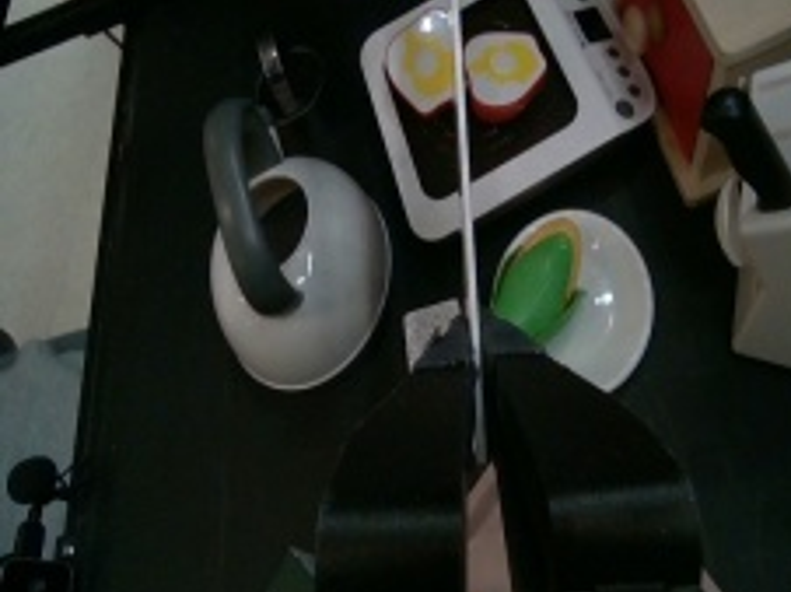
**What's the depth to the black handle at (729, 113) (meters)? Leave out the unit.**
0.223

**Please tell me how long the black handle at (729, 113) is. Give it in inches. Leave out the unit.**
2.3

